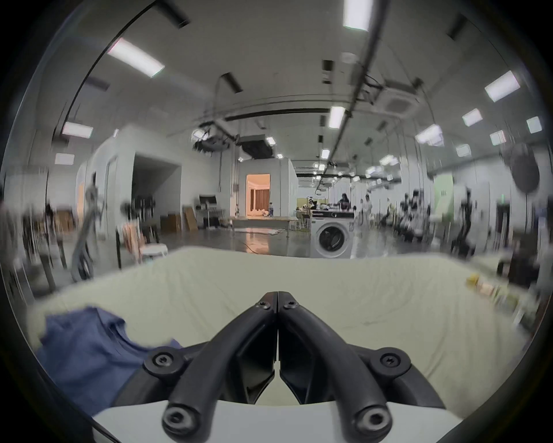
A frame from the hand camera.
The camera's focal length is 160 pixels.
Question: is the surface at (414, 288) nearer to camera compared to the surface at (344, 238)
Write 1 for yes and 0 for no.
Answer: 1

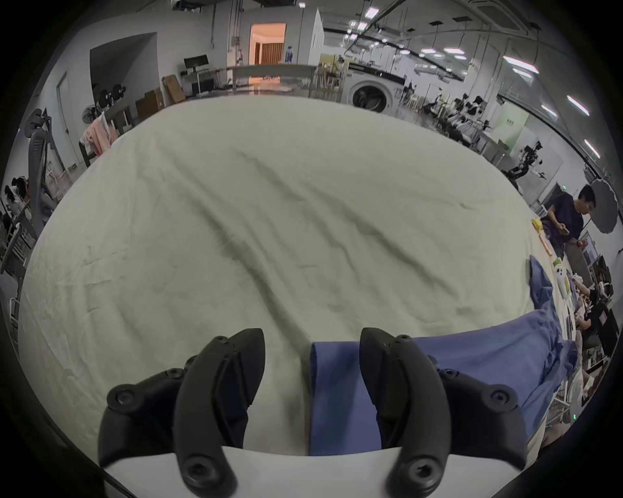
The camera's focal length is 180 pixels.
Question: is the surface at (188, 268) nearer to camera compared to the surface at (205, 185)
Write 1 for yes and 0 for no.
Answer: 1

